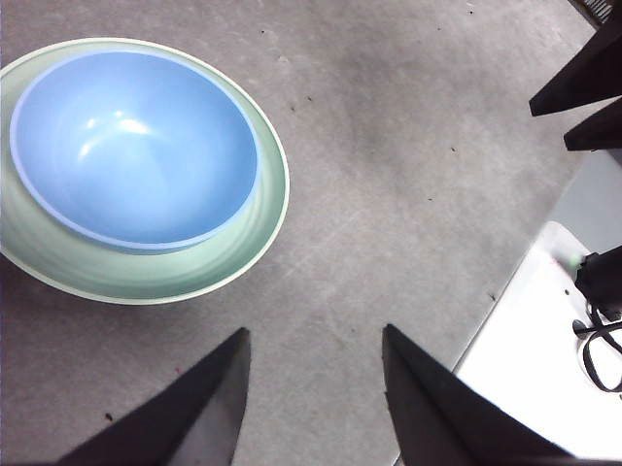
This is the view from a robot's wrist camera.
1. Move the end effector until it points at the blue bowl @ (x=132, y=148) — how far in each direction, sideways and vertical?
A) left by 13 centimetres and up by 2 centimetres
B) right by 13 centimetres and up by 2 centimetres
A) left by 13 centimetres and up by 2 centimetres
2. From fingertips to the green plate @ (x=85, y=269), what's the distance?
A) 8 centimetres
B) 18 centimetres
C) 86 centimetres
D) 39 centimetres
B) 18 centimetres
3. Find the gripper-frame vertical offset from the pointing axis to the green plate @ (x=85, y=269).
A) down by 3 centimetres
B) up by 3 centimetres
A) down by 3 centimetres
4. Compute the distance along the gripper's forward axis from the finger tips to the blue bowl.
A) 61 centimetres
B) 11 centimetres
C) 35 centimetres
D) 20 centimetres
D) 20 centimetres
